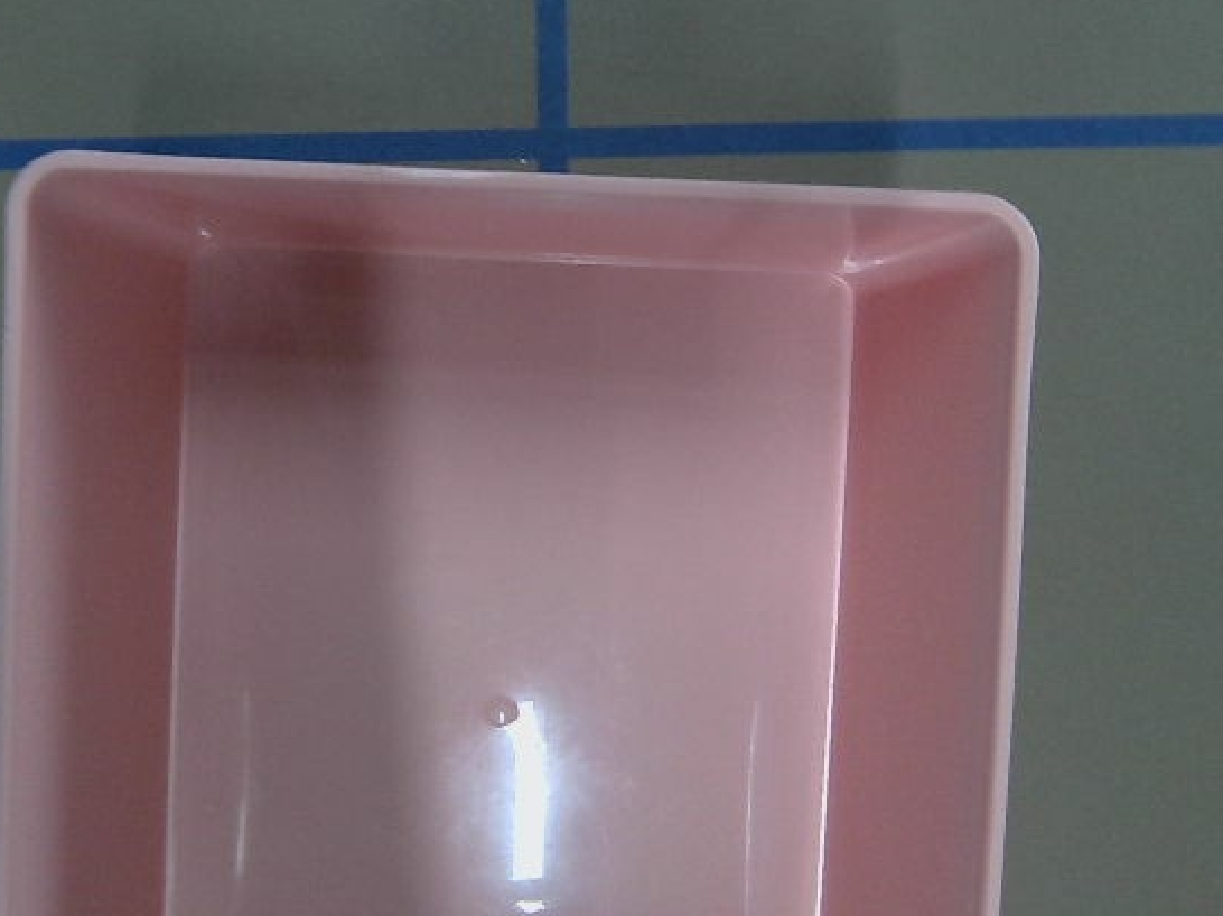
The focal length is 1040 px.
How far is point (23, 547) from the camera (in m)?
0.255
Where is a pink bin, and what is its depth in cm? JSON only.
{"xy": [502, 545], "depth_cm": 34.7}
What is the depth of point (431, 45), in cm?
34.6
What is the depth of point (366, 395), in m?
0.346
